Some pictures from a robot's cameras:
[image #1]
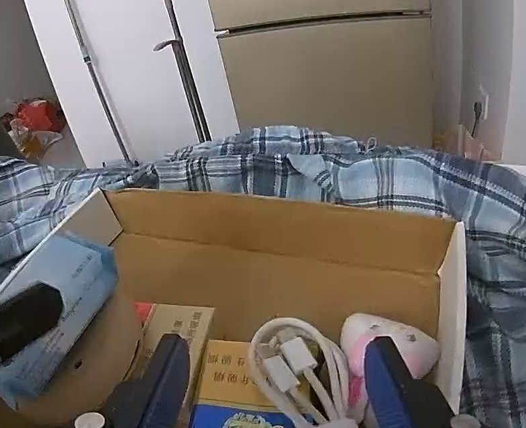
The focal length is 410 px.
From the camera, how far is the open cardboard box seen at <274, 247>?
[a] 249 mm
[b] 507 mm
[a]
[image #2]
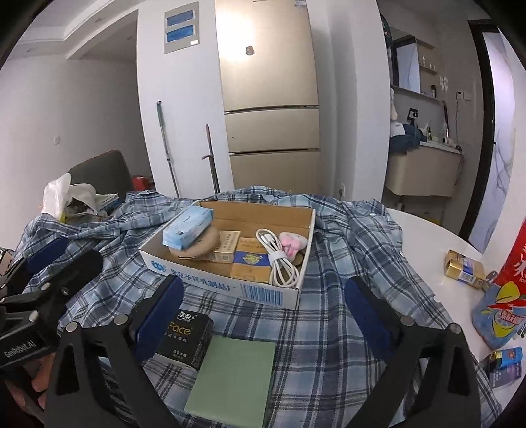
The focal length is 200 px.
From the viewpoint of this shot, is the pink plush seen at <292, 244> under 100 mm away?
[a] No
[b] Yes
[a]
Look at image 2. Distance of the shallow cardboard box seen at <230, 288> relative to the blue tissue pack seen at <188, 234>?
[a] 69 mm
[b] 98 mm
[b]
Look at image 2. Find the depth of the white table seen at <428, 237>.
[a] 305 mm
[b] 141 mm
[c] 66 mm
[a]
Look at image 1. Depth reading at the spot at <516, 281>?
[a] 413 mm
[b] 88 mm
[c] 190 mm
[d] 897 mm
[c]
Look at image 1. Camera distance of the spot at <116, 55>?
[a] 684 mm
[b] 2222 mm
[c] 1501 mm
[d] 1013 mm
[c]
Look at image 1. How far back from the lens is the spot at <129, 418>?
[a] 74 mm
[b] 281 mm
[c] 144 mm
[a]
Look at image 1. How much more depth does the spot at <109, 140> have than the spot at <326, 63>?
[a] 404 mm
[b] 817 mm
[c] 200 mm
[b]
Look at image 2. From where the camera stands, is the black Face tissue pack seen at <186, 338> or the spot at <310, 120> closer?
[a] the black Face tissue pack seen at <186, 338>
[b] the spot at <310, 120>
[a]
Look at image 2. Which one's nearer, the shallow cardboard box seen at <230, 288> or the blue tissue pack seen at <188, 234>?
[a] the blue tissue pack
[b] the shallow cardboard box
[b]
